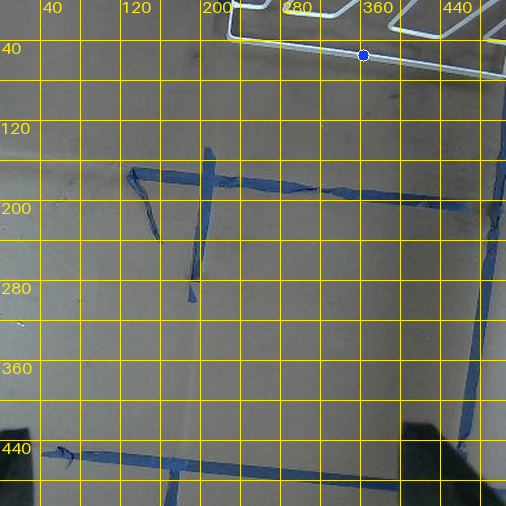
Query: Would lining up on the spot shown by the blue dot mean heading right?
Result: Yes.
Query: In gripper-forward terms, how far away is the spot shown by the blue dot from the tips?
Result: 34.3 centimetres.
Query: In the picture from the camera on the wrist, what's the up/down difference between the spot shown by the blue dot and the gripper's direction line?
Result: Up by 15.5 centimetres.
